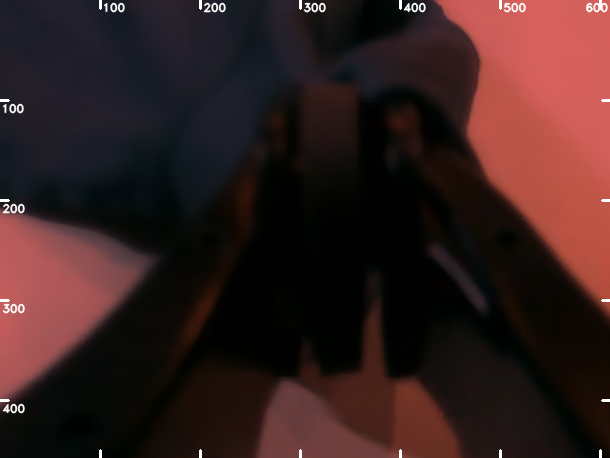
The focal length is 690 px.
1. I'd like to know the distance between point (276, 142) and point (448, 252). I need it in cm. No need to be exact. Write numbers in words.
three centimetres
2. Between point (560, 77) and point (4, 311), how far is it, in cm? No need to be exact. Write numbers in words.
twenty-six centimetres
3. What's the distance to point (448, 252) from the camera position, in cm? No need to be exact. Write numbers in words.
eight centimetres
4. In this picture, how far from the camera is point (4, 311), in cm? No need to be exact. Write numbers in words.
twenty-seven centimetres
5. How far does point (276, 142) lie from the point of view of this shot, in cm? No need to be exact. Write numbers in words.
ten centimetres
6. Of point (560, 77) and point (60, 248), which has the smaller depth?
point (60, 248)
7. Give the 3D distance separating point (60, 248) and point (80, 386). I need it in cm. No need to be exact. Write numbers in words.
twenty-one centimetres
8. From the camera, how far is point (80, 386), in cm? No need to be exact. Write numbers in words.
six centimetres
